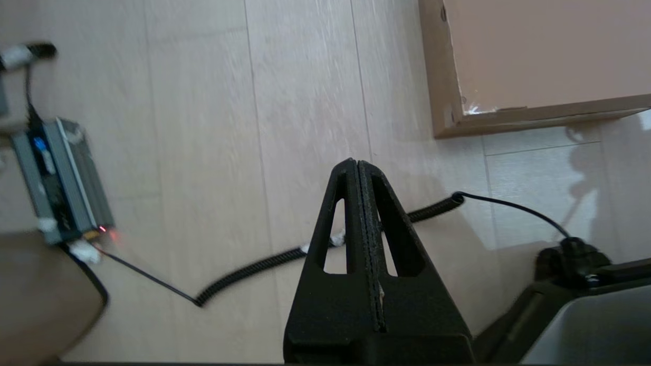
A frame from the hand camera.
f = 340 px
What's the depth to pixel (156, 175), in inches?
Pixel (156, 175) sits about 26.5in away.
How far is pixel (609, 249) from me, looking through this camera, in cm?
That's 56.4cm.
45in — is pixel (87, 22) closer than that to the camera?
Yes.
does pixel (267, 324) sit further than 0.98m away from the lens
No.
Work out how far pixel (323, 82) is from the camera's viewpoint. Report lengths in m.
Somewhere near 0.619m.
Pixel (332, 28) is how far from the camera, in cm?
Depth: 61.3cm.
